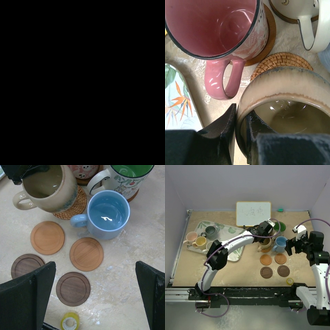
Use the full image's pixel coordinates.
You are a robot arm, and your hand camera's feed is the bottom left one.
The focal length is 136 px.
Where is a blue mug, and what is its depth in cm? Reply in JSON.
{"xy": [108, 214], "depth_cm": 36.7}
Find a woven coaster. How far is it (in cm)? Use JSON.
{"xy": [80, 202], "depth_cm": 37.0}
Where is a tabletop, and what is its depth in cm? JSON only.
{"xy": [163, 226], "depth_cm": 38.5}
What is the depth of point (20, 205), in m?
0.278
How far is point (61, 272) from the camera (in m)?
0.362
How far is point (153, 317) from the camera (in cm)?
10.5
